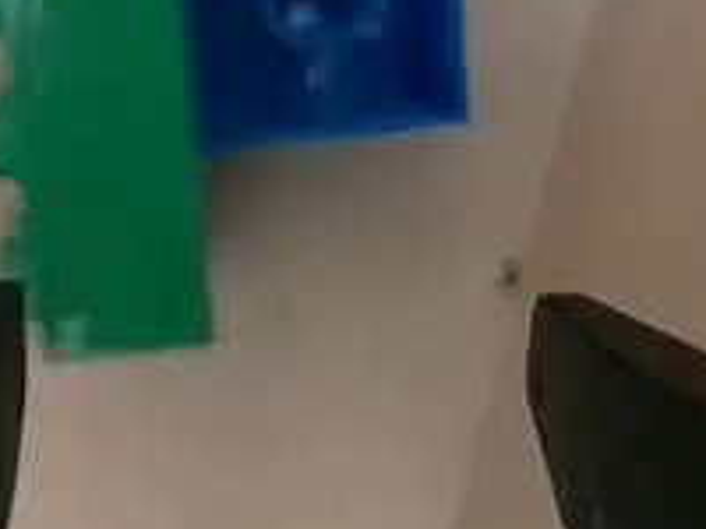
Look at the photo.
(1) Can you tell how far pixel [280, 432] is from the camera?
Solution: 15.8cm
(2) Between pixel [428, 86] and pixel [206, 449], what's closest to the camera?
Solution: Pixel [428, 86]
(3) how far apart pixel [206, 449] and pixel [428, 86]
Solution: 6.1cm
